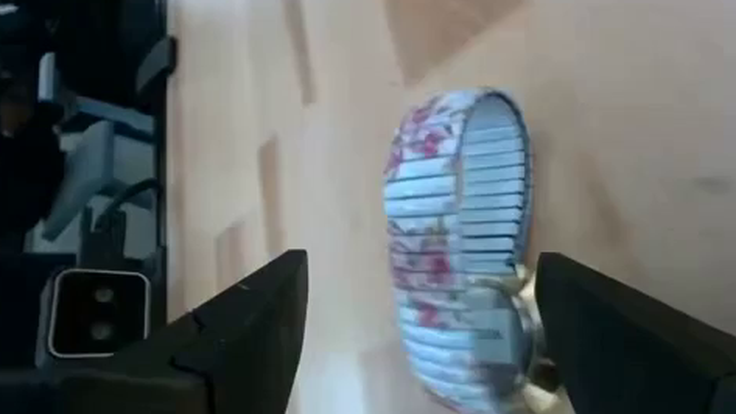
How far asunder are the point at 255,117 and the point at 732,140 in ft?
0.62

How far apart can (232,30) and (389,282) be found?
18.3cm

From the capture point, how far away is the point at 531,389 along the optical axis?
0.358ft

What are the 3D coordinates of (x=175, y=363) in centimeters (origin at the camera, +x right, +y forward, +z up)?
(-2.3, 6.2, -1.9)

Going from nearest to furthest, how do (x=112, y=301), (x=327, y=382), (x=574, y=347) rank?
(x=574, y=347), (x=327, y=382), (x=112, y=301)

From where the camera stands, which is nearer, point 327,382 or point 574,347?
point 574,347

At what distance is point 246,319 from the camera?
2.90 inches

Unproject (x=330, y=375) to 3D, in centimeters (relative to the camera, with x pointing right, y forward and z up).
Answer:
(-1.2, 16.9, -5.5)

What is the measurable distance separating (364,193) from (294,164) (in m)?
0.05

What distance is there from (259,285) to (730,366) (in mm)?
68

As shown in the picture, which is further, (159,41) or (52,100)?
(52,100)

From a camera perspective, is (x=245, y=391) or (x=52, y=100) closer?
(x=245, y=391)

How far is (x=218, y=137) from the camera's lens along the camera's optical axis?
26.2 centimetres

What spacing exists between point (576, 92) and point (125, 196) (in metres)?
0.27

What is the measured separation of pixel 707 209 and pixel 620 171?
1.9 cm

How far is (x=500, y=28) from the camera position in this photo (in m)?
0.14

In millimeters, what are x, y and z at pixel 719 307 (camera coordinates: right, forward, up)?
(65, 92, -18)

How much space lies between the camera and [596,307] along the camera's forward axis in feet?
0.27

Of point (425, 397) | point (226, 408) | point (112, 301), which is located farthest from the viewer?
point (112, 301)

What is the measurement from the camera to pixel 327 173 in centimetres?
18.7

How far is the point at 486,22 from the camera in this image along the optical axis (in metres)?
0.14

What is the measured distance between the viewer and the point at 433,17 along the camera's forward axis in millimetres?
159

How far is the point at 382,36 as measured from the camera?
177 millimetres
